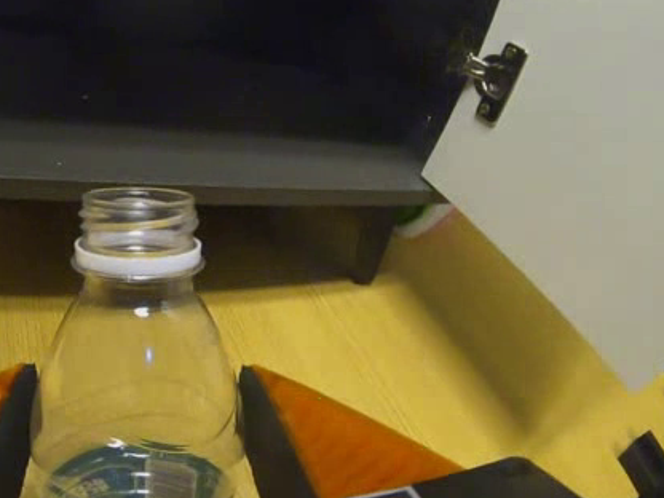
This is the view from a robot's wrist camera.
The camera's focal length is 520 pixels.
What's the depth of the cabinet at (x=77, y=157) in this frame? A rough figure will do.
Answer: 0.23 m.
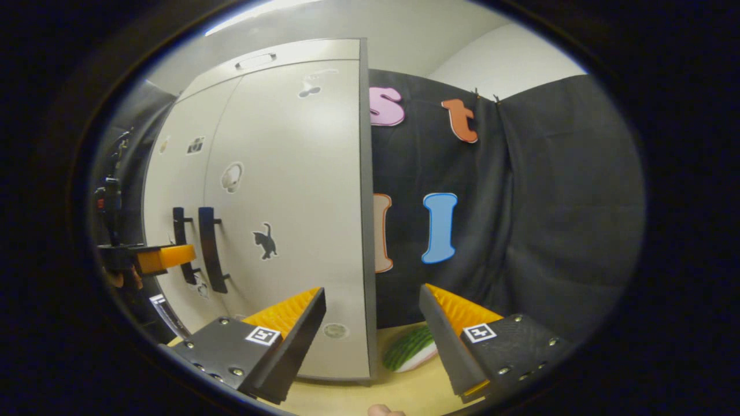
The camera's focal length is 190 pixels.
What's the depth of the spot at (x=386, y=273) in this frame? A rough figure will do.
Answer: 0.64 m.
